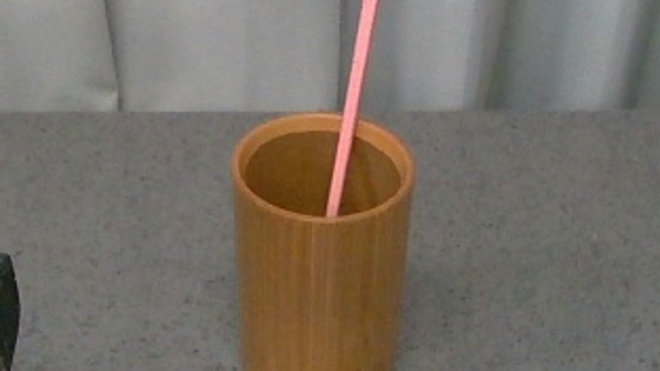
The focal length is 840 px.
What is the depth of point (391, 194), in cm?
39.7
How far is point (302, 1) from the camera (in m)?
0.611
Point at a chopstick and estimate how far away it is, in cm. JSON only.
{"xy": [357, 68], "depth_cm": 39.9}
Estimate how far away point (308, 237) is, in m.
0.350
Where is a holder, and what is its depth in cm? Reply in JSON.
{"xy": [321, 302], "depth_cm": 36.8}
